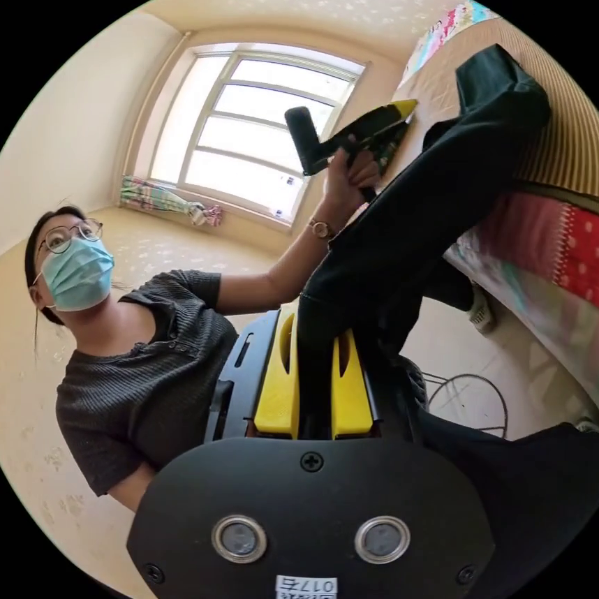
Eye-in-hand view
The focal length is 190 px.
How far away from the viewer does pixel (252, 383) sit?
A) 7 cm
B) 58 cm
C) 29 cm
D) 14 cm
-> A
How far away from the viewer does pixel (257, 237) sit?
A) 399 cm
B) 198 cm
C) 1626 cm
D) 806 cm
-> B
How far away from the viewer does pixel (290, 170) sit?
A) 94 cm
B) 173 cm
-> B
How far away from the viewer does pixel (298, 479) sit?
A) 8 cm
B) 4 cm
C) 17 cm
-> B
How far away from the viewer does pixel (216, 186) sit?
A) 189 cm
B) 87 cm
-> A
